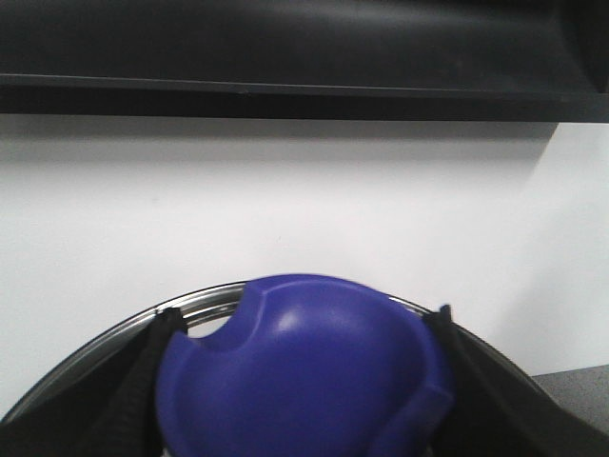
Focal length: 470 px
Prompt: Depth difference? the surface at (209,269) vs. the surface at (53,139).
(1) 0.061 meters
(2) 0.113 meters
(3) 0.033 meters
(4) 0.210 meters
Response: 1

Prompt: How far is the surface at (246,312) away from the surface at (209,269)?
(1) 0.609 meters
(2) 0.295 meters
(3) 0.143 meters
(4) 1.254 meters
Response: 2

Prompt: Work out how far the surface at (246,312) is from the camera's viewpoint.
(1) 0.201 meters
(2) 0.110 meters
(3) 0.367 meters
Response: 2

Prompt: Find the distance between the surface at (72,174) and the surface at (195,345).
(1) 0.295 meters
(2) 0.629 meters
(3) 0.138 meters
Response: 1

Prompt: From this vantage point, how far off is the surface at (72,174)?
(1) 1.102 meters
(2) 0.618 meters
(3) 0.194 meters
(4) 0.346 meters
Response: 4

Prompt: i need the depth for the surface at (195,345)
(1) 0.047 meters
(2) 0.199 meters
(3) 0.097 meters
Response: 3

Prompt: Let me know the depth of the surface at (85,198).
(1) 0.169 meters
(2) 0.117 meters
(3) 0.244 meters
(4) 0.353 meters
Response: 4

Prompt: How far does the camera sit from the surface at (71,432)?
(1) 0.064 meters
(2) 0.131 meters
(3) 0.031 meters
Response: 1

